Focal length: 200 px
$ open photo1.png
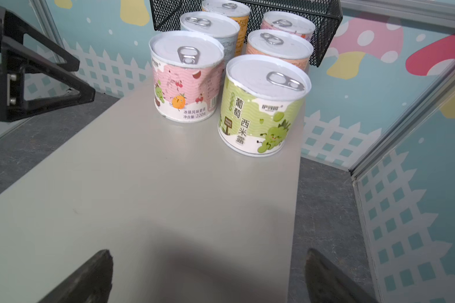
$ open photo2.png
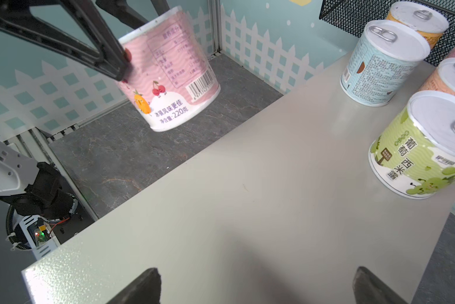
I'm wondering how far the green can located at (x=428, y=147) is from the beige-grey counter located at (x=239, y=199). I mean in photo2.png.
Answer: The distance is about 159mm.
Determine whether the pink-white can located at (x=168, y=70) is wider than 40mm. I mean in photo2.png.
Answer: yes
